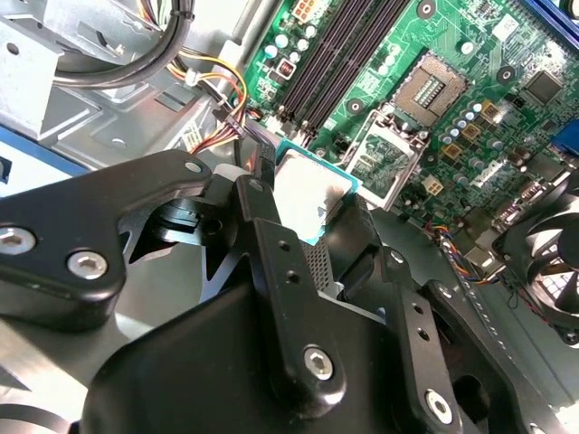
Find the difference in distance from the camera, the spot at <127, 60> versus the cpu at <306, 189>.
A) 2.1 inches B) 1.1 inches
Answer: A)
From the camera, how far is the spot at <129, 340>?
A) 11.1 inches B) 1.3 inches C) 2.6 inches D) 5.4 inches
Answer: C)
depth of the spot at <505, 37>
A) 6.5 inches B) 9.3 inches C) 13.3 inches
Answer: B)
